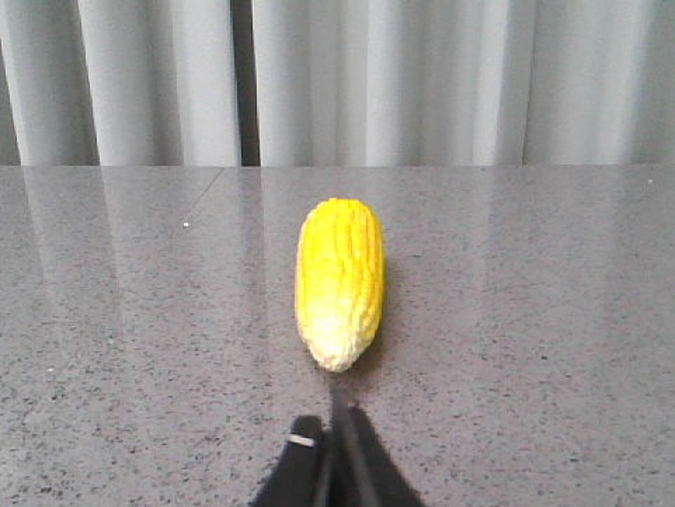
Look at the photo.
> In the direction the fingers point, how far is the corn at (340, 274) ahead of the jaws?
222 millimeters
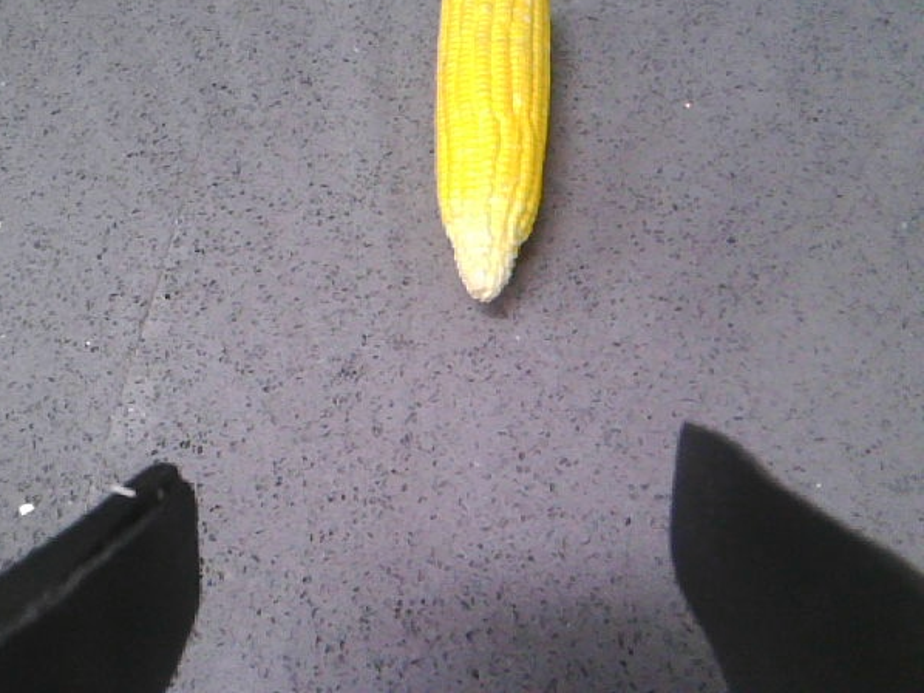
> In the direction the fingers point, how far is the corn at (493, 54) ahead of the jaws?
239 millimeters
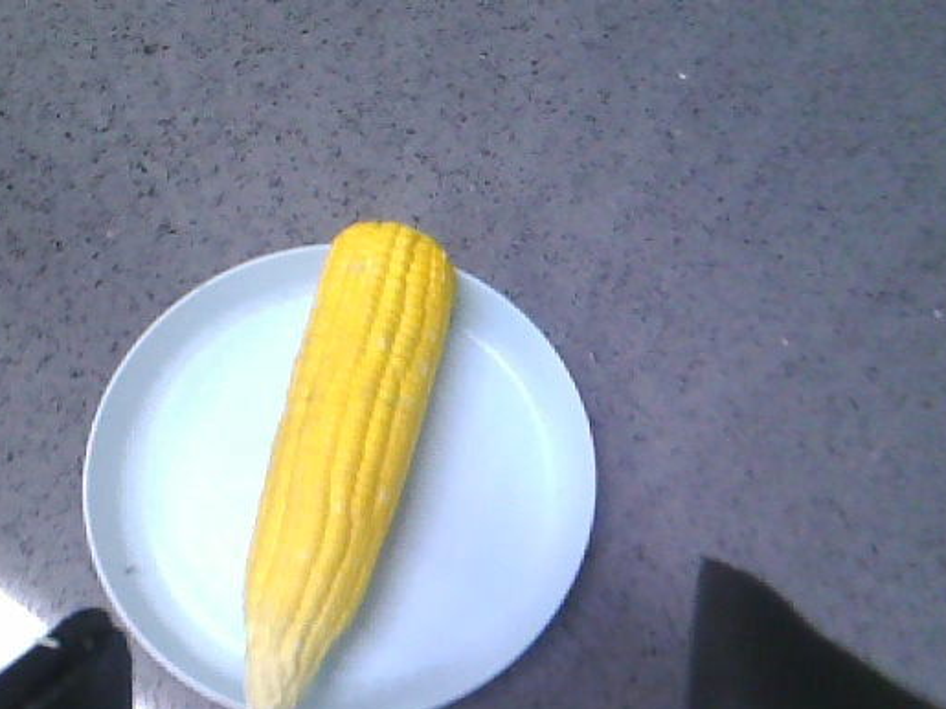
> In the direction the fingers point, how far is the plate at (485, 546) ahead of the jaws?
199 millimeters
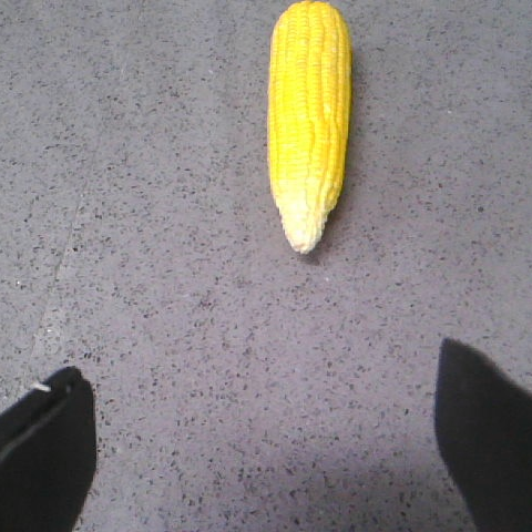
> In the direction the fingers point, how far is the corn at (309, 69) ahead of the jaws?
242 millimeters
